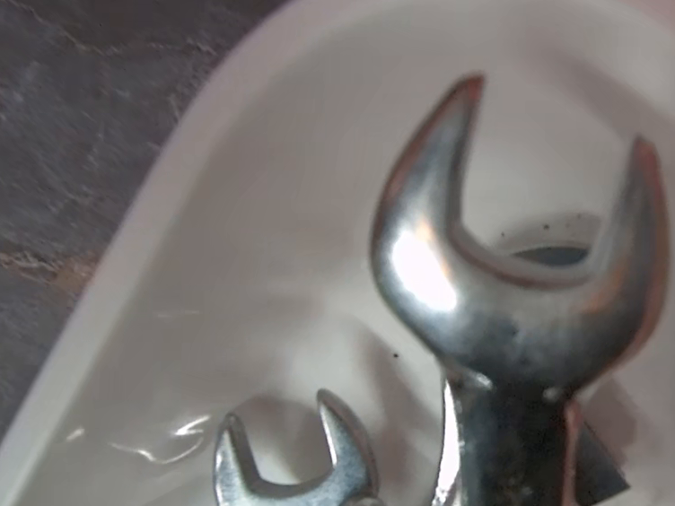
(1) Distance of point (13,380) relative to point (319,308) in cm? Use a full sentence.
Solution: The 3D distance between point (319,308) and point (13,380) comes to 7.9 centimetres.
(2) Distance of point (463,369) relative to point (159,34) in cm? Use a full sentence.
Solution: The 3D distance between point (159,34) and point (463,369) comes to 11.8 centimetres.
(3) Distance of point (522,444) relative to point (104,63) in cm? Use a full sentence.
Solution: The 3D distance between point (104,63) and point (522,444) comes to 13.2 centimetres.
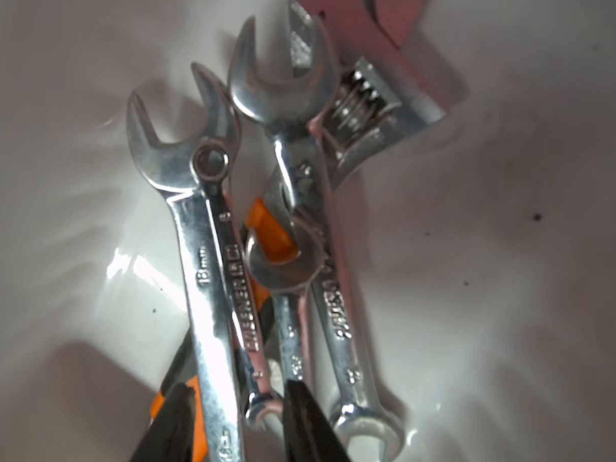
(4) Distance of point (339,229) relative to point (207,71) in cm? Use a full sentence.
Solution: The 3D distance between point (207,71) and point (339,229) comes to 6.5 centimetres.
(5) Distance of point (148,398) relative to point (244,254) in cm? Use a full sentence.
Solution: The 3D distance between point (244,254) and point (148,398) comes to 8.4 centimetres.
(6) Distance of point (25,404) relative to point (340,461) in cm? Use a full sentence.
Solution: The 3D distance between point (340,461) and point (25,404) comes to 12.5 centimetres.
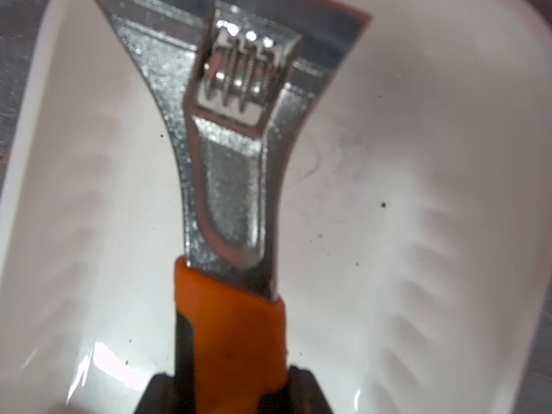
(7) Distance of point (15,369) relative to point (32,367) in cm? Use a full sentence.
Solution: The 3D distance between point (32,367) and point (15,369) comes to 1.5 centimetres.
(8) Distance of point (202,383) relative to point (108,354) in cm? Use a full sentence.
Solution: The 3D distance between point (108,354) and point (202,383) comes to 11.7 centimetres.
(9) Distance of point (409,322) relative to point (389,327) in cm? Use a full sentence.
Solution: The 3D distance between point (389,327) and point (409,322) comes to 1.0 centimetres.
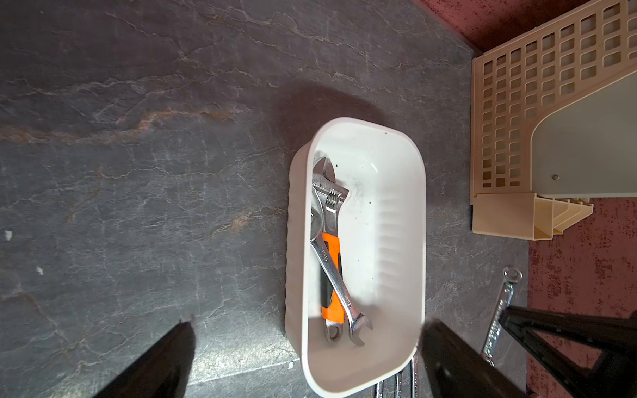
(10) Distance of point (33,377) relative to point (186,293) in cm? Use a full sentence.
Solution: The 3D distance between point (186,293) and point (33,377) comes to 10.4 centimetres.
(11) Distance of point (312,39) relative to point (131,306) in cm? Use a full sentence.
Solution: The 3D distance between point (131,306) and point (312,39) comes to 31.7 centimetres.
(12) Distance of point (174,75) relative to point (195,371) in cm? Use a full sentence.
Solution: The 3D distance between point (195,371) and point (174,75) comes to 25.3 centimetres.
